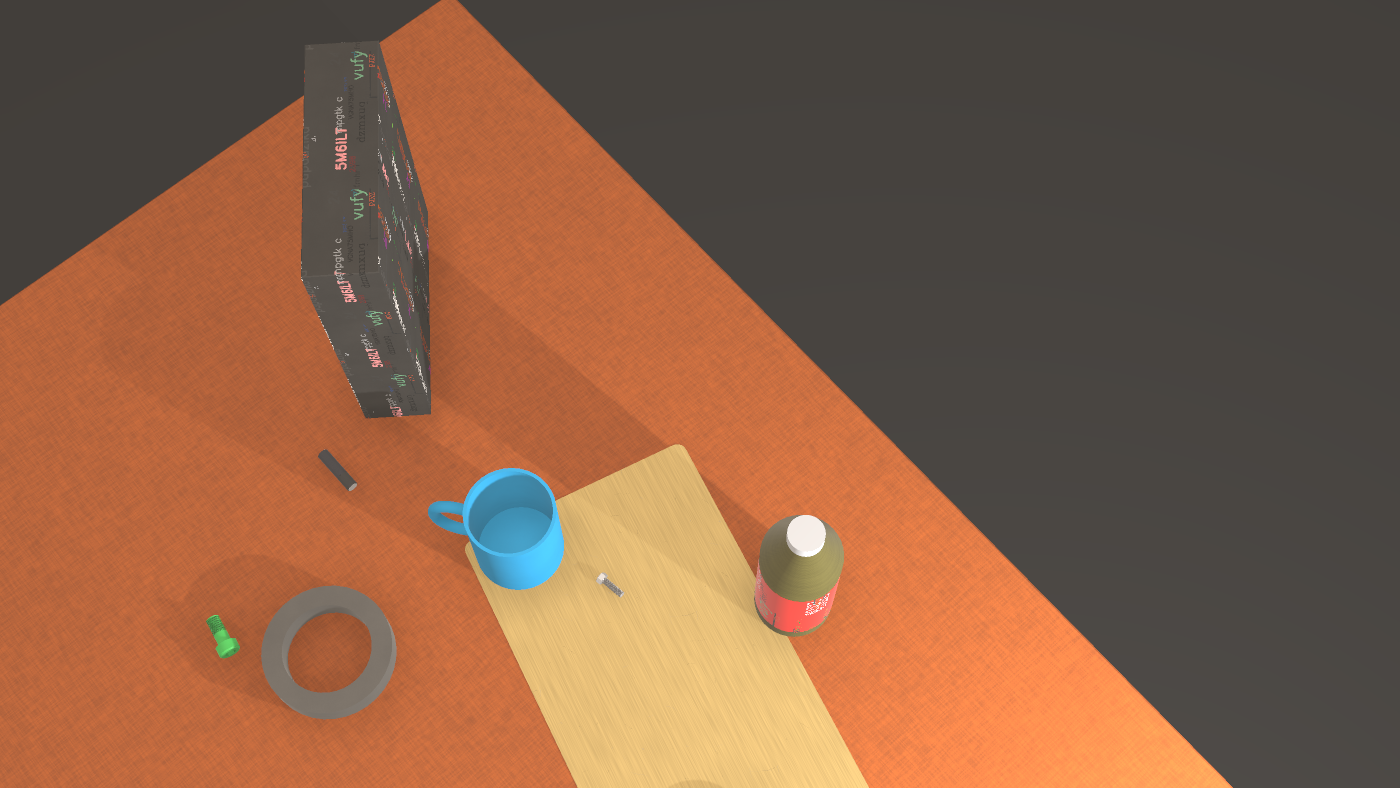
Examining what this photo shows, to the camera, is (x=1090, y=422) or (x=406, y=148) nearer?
(x=406, y=148)

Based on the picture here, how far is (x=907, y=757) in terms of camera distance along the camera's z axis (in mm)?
1452

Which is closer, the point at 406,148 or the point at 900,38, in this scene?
the point at 406,148

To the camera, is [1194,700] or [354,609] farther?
[1194,700]

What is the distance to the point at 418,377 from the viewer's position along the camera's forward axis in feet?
4.91

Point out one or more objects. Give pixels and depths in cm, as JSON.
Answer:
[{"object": "bottle", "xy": [797, 575], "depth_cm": 136.0}]

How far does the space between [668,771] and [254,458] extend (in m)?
0.47

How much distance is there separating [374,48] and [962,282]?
136.0 centimetres

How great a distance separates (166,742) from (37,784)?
10.9cm

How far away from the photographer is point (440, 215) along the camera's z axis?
64.89 inches

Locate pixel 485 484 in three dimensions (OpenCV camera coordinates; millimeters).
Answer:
(-181, 76, 1452)

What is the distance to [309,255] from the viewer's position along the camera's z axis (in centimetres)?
130.9

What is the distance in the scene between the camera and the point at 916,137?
2665 mm

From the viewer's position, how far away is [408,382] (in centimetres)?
149.8

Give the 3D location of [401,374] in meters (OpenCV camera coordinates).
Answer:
(-0.257, -0.017, 1.481)

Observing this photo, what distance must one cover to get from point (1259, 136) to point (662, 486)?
1.52m

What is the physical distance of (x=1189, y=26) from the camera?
274.7cm

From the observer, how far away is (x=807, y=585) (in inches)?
53.78
